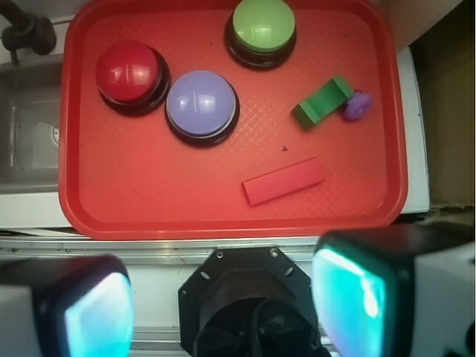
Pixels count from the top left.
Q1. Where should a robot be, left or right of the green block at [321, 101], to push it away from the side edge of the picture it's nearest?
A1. right

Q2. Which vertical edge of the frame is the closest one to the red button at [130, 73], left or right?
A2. left

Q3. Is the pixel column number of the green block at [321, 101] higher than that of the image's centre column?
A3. yes

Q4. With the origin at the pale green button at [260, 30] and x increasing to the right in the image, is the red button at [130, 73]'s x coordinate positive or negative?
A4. negative

